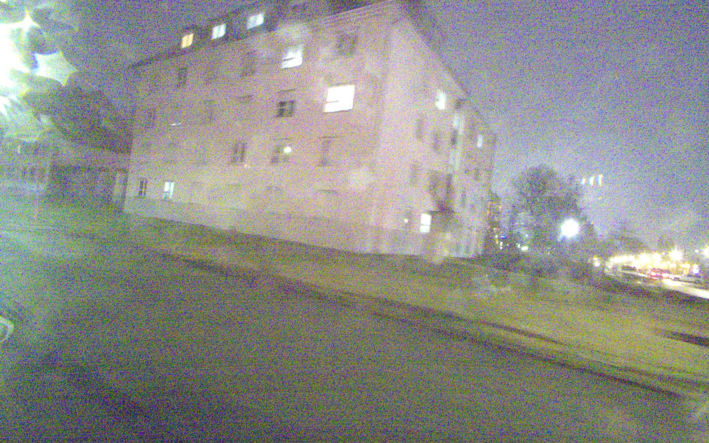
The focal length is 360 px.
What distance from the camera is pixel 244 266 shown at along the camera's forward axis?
30.5ft

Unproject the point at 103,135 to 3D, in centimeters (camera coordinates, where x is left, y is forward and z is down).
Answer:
(3060, 4422, -1120)

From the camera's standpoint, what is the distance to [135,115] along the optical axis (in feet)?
99.0

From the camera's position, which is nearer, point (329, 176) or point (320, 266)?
point (320, 266)

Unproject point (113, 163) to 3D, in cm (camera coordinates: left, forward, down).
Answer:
(2976, 4476, -804)

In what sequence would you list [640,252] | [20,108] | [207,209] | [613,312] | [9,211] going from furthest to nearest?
[640,252], [207,209], [9,211], [20,108], [613,312]

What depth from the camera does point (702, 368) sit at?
5271 mm

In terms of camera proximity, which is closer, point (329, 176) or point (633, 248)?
point (329, 176)

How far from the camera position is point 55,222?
604 inches

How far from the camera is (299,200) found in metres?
19.8

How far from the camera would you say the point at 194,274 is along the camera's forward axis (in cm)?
832

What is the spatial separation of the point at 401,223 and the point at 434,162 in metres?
5.65

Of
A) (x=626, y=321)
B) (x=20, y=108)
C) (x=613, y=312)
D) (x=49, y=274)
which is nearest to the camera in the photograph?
(x=49, y=274)

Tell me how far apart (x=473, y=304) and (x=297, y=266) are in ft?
15.9

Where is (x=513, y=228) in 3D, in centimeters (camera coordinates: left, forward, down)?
(-3138, 7249, -62)

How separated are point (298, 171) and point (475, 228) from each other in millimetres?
19964

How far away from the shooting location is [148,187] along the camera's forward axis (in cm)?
2853

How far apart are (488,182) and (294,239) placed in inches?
932

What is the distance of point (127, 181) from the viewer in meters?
30.3

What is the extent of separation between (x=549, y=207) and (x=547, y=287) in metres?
59.1

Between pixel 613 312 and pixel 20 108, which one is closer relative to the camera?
pixel 613 312

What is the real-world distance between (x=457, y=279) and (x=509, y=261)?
450 inches

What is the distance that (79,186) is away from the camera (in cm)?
4219
